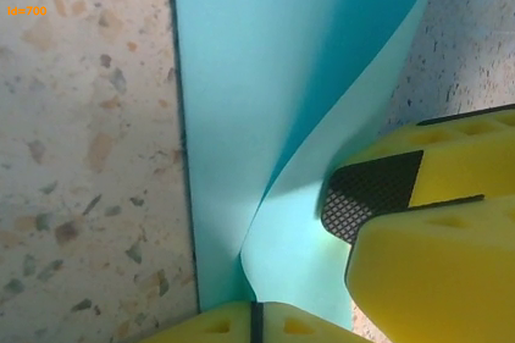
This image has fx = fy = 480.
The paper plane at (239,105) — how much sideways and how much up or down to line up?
0.1 in left, 1.7 in up.

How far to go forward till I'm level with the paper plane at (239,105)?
About 0.4 in.

